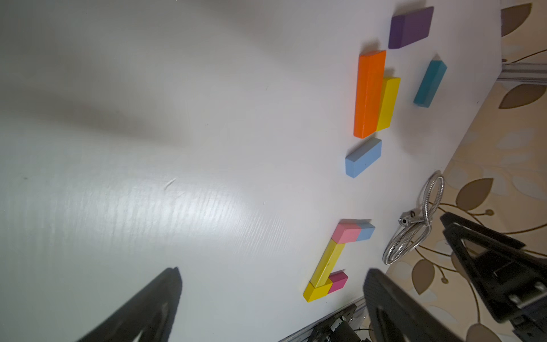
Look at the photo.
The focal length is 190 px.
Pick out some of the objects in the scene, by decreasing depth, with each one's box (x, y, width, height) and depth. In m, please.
1. coiled metal cable: [382, 171, 63, 94], 0.519 m
2. pink block: [328, 271, 20, 23], 0.397 m
3. light blue block: [356, 223, 19, 18], 0.367 m
4. yellow block: [303, 278, 30, 24], 0.341 m
5. yellow block: [310, 239, 35, 49], 0.330 m
6. pink block: [332, 223, 30, 21], 0.318 m
7. light blue block: [414, 60, 33, 47], 0.285 m
8. light blue block: [345, 138, 37, 40], 0.257 m
9. yellow block: [377, 78, 24, 53], 0.233 m
10. purple block: [388, 7, 46, 42], 0.211 m
11. orange block: [354, 50, 32, 89], 0.202 m

